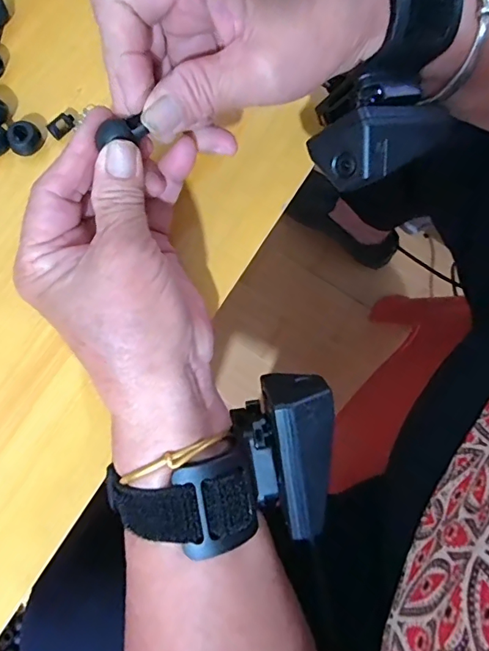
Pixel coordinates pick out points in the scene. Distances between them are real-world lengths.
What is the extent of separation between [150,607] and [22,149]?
214 mm

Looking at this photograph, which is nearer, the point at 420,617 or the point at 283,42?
the point at 283,42

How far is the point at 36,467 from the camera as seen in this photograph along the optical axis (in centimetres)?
20.9

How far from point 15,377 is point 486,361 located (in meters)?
0.356

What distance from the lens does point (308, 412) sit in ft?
0.689

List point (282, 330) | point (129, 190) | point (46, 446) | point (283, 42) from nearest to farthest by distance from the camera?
point (283, 42), point (129, 190), point (46, 446), point (282, 330)

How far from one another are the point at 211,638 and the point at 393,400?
0.385 meters

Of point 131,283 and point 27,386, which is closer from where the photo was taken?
point 131,283

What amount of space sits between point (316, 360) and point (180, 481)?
0.578 metres

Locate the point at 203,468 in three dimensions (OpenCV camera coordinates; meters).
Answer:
(-0.016, 0.053, 0.182)

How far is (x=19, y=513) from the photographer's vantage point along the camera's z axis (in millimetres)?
207

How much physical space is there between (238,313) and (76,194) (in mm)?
552

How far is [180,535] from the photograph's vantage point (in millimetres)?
180

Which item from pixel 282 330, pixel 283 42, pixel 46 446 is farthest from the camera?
pixel 282 330

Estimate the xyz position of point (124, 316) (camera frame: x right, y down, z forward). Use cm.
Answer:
(-4.4, -0.4, 16.1)

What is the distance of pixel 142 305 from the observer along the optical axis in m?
0.163

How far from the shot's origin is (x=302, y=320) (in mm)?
751

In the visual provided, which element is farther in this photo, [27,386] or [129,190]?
[27,386]

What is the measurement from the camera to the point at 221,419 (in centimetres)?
20.4

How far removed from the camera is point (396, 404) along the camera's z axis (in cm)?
52.6

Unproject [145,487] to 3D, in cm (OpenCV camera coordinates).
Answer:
(-3.9, 6.0, 18.0)

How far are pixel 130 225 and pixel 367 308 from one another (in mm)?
637

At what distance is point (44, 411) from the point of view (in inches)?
8.31
